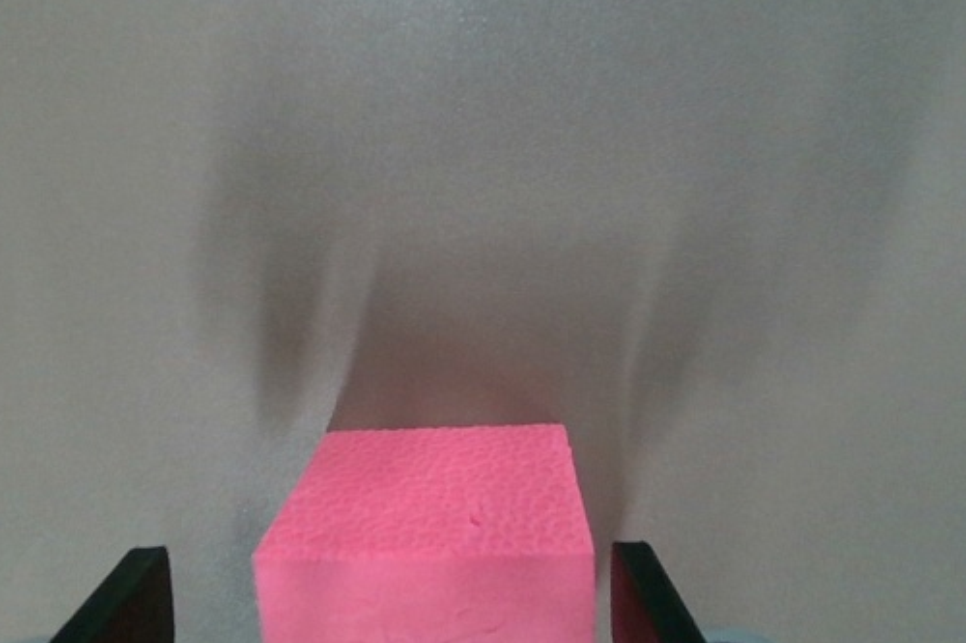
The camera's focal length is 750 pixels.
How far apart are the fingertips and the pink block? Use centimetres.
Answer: About 4.3 cm from the pink block.
